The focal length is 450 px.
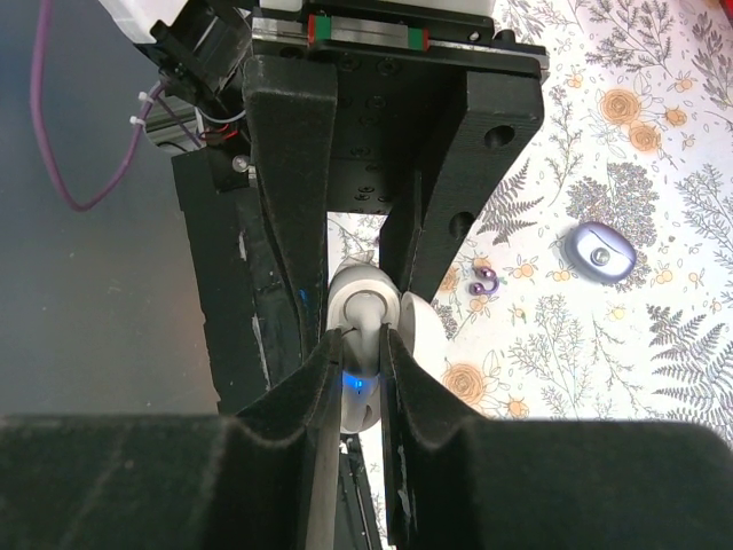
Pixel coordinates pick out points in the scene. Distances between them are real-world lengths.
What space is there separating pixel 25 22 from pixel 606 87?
0.674m

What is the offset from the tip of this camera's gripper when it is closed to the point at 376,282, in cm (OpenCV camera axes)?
(0.4, -1.8, 0.1)

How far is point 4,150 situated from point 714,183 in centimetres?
76.8

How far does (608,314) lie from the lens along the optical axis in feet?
1.405

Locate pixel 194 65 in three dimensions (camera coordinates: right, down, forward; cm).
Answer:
(-14.1, -17.5, 36.5)

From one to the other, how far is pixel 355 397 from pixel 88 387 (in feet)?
1.411

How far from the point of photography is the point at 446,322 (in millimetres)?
440

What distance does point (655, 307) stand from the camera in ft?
1.396

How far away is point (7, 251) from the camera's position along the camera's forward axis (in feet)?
1.623

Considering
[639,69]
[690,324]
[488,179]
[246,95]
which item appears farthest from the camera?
[639,69]

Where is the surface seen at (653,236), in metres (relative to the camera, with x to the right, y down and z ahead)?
(0.280, -0.042, 0.436)

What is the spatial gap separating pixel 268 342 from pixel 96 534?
1.423 feet

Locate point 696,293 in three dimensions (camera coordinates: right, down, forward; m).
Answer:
(0.315, 0.013, 0.424)

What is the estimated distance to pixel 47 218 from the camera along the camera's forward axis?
496 millimetres

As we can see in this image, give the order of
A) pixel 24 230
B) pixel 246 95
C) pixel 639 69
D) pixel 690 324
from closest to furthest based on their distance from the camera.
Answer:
pixel 246 95 < pixel 690 324 < pixel 639 69 < pixel 24 230

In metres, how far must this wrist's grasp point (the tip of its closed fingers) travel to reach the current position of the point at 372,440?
0.310

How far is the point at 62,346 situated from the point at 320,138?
486 mm

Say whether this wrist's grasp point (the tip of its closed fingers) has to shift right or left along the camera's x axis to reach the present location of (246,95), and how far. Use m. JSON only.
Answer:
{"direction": "left", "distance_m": 0.026}

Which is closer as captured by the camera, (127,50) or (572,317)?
(572,317)

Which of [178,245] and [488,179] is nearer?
[488,179]

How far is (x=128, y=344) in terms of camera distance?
46.6 cm

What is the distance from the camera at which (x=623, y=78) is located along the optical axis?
46.3 centimetres

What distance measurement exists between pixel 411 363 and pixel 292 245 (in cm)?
5.6

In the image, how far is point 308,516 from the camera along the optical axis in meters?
0.062

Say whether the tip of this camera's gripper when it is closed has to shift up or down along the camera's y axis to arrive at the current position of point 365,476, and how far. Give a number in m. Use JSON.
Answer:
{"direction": "down", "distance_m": 0.166}

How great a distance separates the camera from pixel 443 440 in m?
0.043

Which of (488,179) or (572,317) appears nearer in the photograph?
(488,179)
